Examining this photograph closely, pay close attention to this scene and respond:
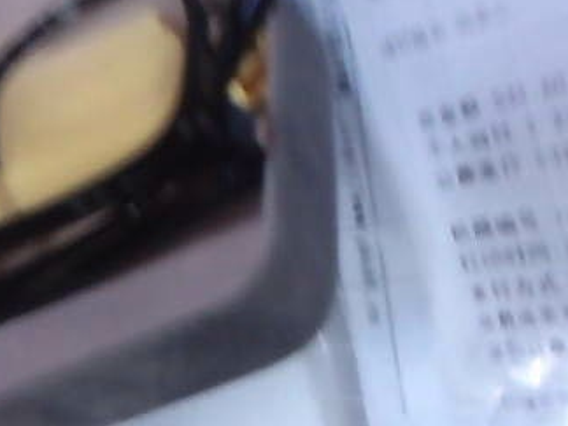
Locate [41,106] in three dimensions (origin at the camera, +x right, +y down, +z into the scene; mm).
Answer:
(-45, -20, 143)

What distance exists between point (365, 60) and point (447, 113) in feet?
0.053

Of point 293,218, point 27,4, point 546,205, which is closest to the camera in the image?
point 293,218

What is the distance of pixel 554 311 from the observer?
5.11 inches

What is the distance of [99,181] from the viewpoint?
0.440 feet

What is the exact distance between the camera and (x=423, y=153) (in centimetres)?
13.3

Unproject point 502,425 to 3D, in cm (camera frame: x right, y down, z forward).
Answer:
(3.6, 3.5, 13.9)

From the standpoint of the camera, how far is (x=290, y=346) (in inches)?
4.16

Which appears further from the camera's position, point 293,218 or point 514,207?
point 514,207

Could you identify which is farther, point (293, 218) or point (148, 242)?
point (148, 242)

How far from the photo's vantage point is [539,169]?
0.412 ft

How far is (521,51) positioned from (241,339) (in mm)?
60

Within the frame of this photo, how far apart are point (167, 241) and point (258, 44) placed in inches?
1.38

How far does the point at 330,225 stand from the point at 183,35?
43 millimetres

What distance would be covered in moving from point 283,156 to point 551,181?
0.045m

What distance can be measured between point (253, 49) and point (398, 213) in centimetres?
3.7

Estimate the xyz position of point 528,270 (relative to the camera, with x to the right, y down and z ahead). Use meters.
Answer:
(0.038, 0.009, 0.130)

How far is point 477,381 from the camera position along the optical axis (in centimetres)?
13.9

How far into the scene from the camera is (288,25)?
0.127 m

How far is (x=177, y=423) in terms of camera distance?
171mm

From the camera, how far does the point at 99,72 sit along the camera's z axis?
13.7cm

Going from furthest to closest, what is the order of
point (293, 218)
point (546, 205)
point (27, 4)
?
point (27, 4) > point (546, 205) > point (293, 218)

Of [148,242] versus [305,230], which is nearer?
[305,230]
